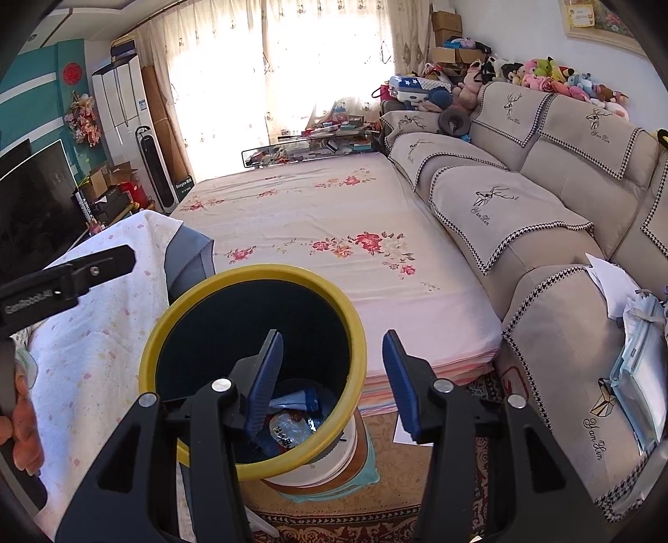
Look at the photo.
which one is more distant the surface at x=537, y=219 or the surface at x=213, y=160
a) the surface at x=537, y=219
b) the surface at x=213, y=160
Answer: b
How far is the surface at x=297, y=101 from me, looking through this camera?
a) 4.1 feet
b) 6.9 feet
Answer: b
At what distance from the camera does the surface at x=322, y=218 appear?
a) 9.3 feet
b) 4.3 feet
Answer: b
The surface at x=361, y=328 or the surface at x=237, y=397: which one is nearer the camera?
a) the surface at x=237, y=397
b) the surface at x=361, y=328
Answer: a
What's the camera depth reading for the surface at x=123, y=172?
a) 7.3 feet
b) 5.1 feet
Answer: b
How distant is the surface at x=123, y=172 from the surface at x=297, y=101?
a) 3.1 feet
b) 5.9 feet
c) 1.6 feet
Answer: b
